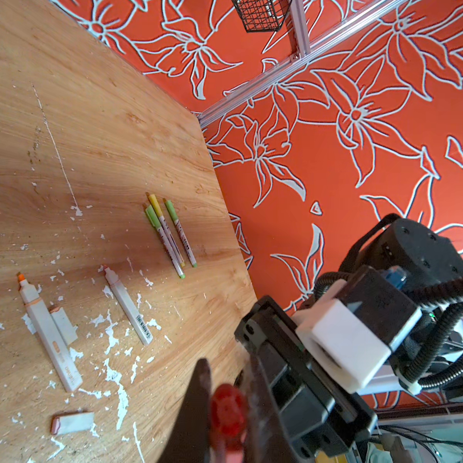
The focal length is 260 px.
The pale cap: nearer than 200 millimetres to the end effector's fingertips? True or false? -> false
